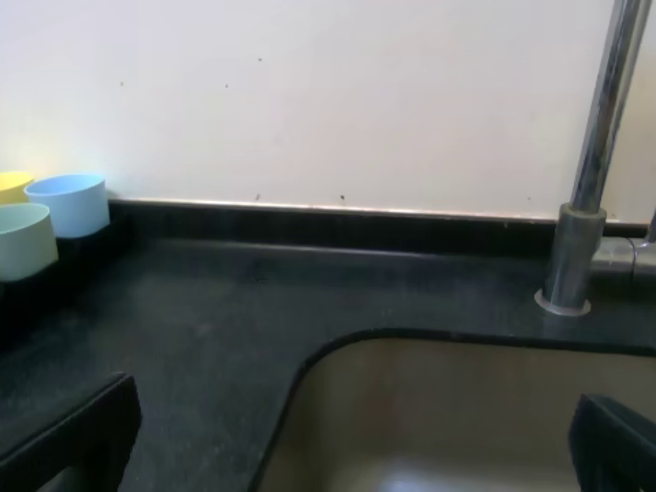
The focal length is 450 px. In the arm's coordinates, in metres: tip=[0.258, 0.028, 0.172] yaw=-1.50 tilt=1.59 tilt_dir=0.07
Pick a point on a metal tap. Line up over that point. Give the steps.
Metal tap: at (591, 178)
Where the gripper would land: below the image
Error right in the image ≈ 0.184 m
Error up in the image ≈ 0.280 m
Image right, in the arm's axes = (cos(yaw), sin(yaw)) = (cos(-1.50), sin(-1.50)) = (0.071, -0.997)
Image up, in the arm's axes = (-sin(yaw), cos(yaw)) = (0.997, 0.071)
Move = error right × image right + error up × image up = 0.184 × (0.071, -0.997) + 0.280 × (0.997, 0.071) = (0.292, -0.164) m
New position = tip + move = (0.258, 0.028) + (0.292, -0.164) = (0.550, -0.136) m
Length of the move = √(0.292² + (-0.164)²) = 0.335 m
Lined up already (within 0.02 m)? 0.335 ≥ 0.02, so no
